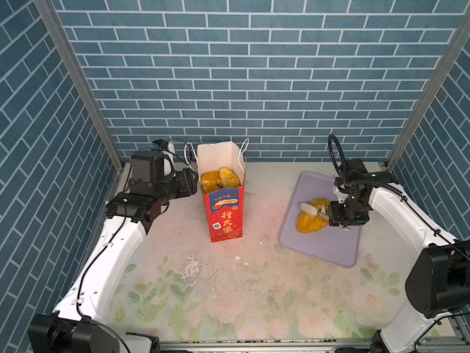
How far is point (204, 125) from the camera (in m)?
1.144
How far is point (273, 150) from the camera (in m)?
1.243
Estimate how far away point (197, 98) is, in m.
1.046
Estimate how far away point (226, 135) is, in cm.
118.0
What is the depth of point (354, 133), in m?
1.175
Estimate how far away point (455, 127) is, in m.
0.903
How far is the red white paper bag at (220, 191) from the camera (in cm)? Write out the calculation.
Opposite edges: (216, 142), (224, 240)
Actual span ≈ 33.1 cm
Apparent span = √((224 − 216)² + (240 − 142)²) = 98 px
Focal length ≈ 280 px
Depth = focal length × actual span / apparent span = 280 × 33.1 / 98 = 94.6 cm
